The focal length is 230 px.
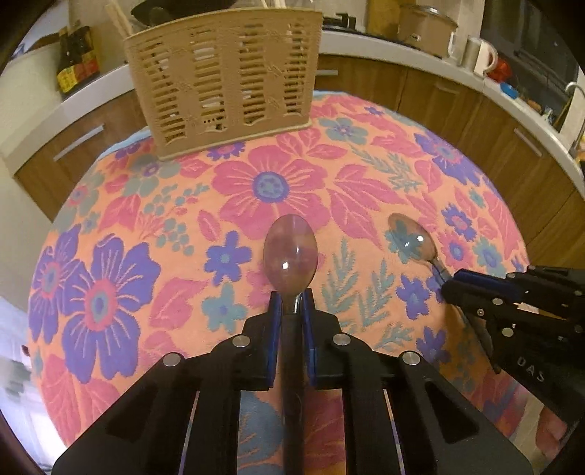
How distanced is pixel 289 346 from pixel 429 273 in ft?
0.386

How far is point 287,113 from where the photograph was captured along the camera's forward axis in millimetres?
220

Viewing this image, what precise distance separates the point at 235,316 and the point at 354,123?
26.5 centimetres

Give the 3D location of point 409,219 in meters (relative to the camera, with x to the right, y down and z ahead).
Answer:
(0.101, -0.019, 0.174)

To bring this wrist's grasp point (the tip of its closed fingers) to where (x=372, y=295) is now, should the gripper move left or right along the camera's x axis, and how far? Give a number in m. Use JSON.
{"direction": "right", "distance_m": 0.052}

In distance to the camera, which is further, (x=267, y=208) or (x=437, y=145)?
(x=437, y=145)

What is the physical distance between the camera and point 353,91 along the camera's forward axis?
43.2cm

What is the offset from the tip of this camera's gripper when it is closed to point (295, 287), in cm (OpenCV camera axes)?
(0.2, -0.9, -0.7)

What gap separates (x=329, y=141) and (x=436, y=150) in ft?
0.517

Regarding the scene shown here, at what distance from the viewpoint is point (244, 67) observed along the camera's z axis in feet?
0.511

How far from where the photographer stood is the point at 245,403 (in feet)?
0.326

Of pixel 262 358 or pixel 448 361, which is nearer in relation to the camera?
pixel 262 358

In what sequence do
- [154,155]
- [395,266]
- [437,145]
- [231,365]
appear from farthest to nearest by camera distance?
[437,145]
[154,155]
[395,266]
[231,365]

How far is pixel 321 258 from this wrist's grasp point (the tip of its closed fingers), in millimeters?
37

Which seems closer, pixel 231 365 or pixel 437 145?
pixel 231 365

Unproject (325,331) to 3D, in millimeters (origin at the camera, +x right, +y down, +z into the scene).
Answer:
(13, 36, 84)

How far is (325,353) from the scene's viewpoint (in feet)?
0.239

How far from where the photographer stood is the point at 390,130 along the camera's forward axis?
0.256 m

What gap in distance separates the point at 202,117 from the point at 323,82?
335 mm

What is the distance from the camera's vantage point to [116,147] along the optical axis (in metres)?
0.227

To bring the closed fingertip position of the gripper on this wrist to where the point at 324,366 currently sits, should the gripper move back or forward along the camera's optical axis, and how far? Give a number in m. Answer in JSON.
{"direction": "back", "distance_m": 0.064}

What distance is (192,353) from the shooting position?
113 millimetres

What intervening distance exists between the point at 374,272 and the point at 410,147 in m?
0.192

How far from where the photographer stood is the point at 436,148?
0.248 metres

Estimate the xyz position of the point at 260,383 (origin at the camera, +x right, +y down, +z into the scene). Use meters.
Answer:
(-0.011, 0.048, 0.064)

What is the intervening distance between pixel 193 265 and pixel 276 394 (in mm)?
99

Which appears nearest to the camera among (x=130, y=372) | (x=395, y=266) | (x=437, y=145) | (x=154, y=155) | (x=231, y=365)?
(x=231, y=365)
